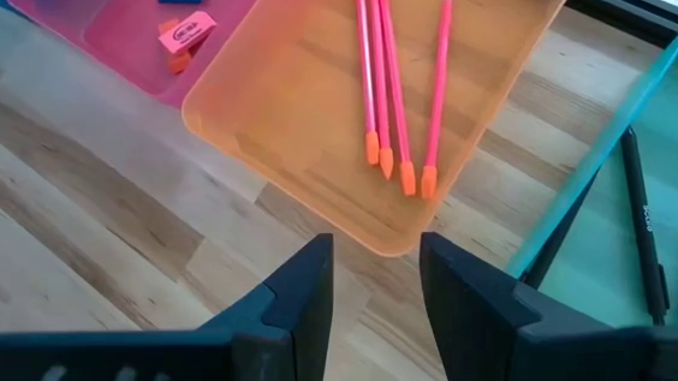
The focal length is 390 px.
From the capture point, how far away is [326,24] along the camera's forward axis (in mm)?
343

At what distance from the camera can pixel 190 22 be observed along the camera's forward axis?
0.349 m

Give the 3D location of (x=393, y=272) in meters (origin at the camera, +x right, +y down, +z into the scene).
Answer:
(0.042, 0.062, 0.296)

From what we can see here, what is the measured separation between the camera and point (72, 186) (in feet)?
1.149

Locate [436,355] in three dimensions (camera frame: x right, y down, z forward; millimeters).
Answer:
(71, 119, 281)

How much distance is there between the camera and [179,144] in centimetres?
34.3

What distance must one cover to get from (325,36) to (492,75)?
0.479 ft

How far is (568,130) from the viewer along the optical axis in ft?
0.973

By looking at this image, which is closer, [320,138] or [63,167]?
[320,138]

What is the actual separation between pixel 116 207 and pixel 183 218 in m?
0.065

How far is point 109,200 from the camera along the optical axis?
342 millimetres

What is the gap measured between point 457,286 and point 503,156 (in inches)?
9.79

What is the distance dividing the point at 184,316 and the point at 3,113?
0.907ft

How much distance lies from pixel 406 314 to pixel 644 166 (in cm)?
20.8

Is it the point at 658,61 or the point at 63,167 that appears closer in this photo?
the point at 658,61

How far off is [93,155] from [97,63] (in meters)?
0.094

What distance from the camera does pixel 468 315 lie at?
7.5cm

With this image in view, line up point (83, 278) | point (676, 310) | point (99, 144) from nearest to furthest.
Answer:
point (676, 310)
point (83, 278)
point (99, 144)

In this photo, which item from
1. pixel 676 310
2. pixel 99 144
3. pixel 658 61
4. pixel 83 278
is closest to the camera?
pixel 676 310

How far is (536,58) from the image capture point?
31.0 cm

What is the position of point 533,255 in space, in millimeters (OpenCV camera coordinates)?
(124, 41, 247)

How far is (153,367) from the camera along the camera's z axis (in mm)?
36

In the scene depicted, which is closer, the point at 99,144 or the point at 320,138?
the point at 320,138
